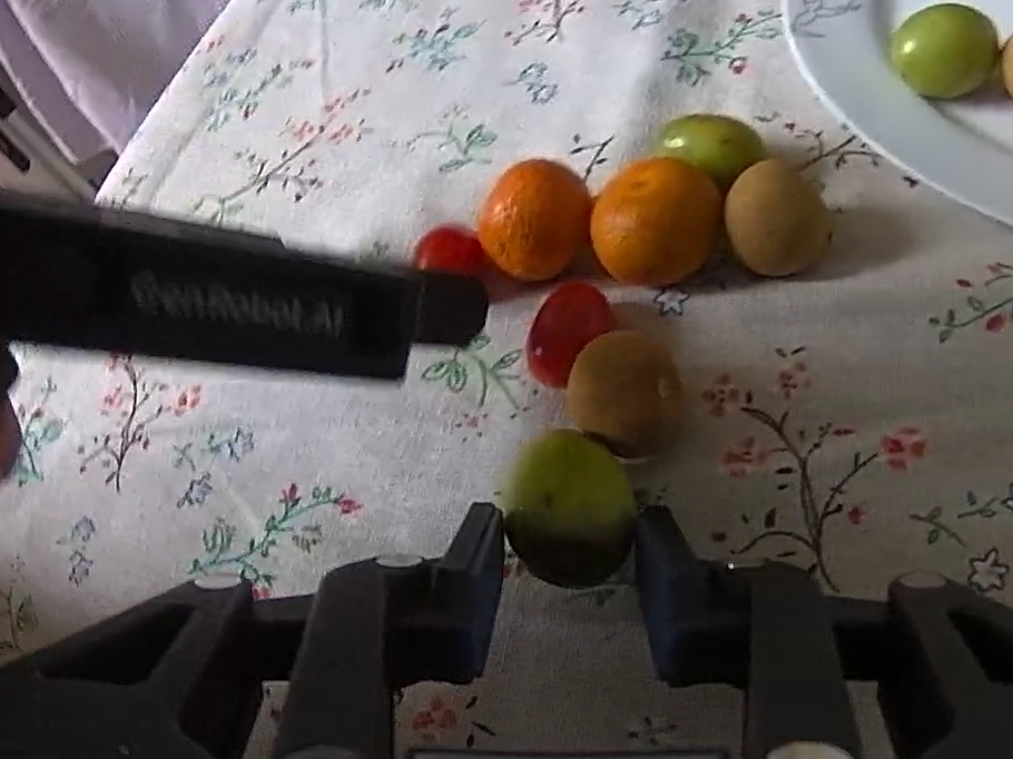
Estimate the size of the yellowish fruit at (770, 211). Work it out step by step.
True size ≈ 2.9 cm
Edge pixels: (749, 168), (800, 271)
Size in pixels = sqrt((800 - 749)^2 + (271 - 168)^2) = 115 px
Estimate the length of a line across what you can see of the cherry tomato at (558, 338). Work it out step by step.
True size ≈ 2.7 cm
Edge pixels: (530, 372), (599, 291)
Size in pixels = sqrt((599 - 530)^2 + (372 - 291)^2) = 106 px
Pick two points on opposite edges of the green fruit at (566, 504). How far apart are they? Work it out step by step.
True size ≈ 2.8 cm
Edge pixels: (545, 434), (592, 585)
Size in pixels = sqrt((592 - 545)^2 + (585 - 434)^2) = 158 px
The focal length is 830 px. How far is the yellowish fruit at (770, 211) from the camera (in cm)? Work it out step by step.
Depth = focal length * true size / size in pixels = 830 * 2.9 / 115 = 20.9 cm
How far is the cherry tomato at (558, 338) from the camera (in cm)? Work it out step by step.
Depth = focal length * true size / size in pixels = 830 * 2.7 / 106 = 21.1 cm
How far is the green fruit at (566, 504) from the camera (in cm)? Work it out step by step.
Depth = focal length * true size / size in pixels = 830 * 2.8 / 158 = 14.7 cm
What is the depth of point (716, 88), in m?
0.26
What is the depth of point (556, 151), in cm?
26.2
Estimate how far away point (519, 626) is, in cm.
17.7
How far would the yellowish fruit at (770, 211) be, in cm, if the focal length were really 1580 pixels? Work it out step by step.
Depth = focal length * true size / size in pixels = 1580 * 2.9 / 115 = 39.8 cm
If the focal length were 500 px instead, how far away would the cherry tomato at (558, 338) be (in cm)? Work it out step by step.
Depth = focal length * true size / size in pixels = 500 * 2.7 / 106 = 12.7 cm
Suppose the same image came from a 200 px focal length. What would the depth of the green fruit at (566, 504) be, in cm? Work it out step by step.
Depth = focal length * true size / size in pixels = 200 * 2.8 / 158 = 3.5 cm
